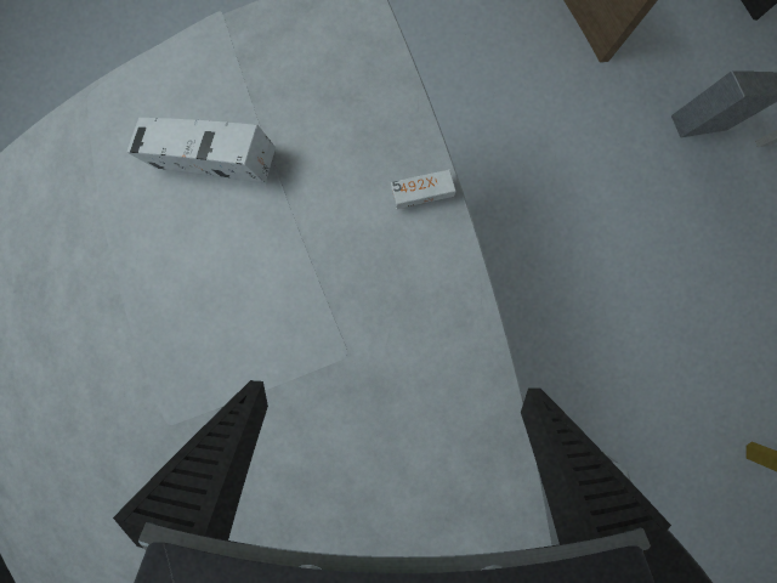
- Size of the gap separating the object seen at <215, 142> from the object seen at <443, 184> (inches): 5.5 in
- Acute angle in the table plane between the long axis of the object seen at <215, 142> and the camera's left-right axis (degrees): 12°
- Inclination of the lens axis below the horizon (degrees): 87°
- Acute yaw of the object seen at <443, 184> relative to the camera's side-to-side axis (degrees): 13°
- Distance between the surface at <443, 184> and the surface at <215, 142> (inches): 9.4 in
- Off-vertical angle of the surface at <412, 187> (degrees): 90°
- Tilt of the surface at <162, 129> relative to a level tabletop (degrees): 0°
